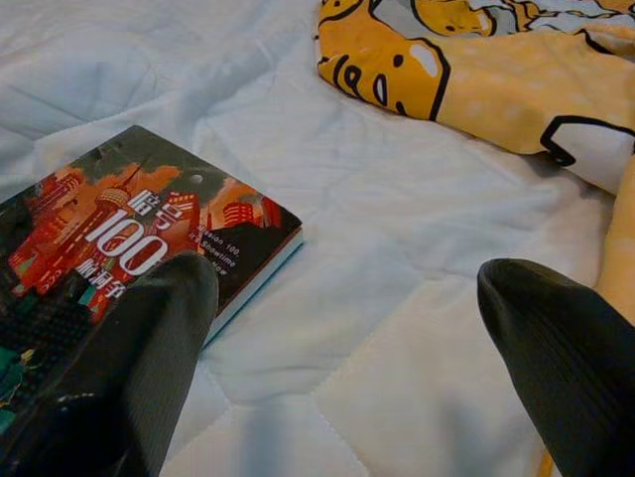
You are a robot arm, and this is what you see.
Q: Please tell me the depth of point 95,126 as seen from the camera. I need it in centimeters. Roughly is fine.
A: 27cm
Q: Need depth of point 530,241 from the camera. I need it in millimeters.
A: 225mm
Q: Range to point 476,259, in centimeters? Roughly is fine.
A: 22cm
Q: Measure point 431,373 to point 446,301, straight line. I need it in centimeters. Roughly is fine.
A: 4cm
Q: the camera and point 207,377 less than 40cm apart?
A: Yes
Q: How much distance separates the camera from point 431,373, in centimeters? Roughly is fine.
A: 18cm
